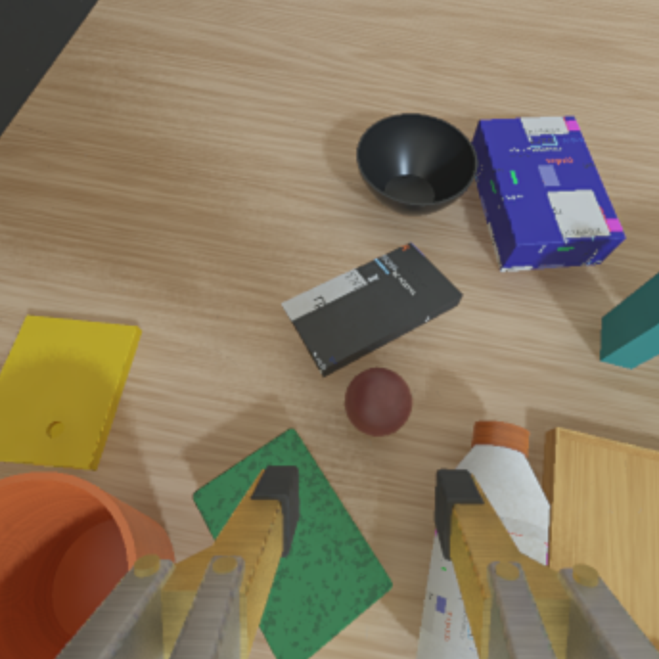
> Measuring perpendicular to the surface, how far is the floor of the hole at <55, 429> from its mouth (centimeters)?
0.4cm
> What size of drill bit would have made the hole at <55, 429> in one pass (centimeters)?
1.0cm
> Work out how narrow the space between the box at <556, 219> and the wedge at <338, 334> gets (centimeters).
4.3cm
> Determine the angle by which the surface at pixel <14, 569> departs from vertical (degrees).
10 degrees
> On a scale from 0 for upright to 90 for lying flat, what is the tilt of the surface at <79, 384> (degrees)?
90 degrees
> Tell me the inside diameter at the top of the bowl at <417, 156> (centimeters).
8.3cm
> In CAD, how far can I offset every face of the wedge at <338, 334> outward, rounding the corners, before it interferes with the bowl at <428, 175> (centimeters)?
1.9cm
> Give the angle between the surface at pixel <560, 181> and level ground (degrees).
0 degrees
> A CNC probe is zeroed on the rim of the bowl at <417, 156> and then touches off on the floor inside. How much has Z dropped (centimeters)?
3.8cm
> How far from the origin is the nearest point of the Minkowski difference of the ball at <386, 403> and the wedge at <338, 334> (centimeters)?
1.4cm
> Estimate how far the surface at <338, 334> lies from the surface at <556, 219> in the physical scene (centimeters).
16.8cm
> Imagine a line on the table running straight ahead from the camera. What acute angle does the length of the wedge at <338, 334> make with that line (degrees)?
65 degrees
